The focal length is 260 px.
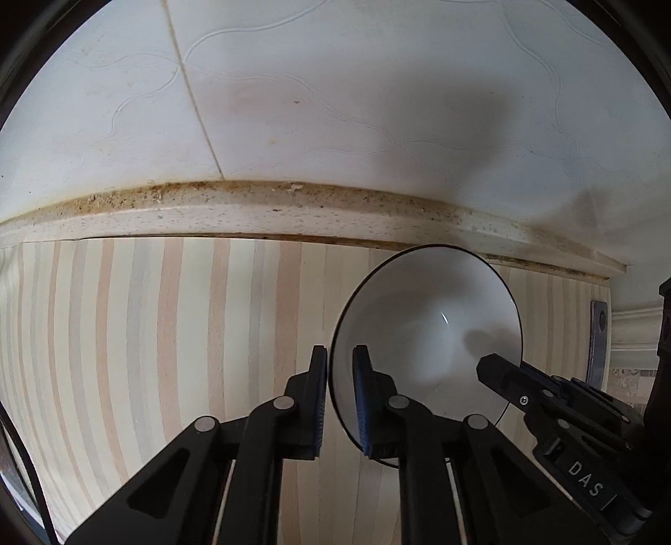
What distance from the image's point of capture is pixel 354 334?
0.480ft

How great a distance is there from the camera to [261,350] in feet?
0.57

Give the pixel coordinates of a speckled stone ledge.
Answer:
(293, 210)

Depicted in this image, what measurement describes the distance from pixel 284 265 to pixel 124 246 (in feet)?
0.47

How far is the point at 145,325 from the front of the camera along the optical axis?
0.16 m

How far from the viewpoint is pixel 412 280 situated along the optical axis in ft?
0.49

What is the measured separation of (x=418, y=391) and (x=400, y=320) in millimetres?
49

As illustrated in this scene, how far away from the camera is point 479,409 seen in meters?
0.14

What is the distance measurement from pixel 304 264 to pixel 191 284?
0.285 feet

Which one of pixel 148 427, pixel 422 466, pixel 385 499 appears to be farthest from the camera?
pixel 385 499

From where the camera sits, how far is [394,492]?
0.18 m

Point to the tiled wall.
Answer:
[335,105]

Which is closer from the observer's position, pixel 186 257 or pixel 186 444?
pixel 186 444

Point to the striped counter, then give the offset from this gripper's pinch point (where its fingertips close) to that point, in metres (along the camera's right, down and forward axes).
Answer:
[146, 336], offset (-0.147, 0.006, 0.026)

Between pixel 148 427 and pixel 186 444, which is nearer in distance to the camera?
pixel 186 444

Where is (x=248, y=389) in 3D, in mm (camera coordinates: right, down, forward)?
(-64, 77, 168)

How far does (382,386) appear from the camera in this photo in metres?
0.09

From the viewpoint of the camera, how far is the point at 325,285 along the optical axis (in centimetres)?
18.5

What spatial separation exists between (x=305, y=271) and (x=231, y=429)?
13.0 centimetres

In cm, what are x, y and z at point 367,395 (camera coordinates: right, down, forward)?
(1.0, 3.8, 8.1)

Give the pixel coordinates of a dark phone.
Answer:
[597, 340]
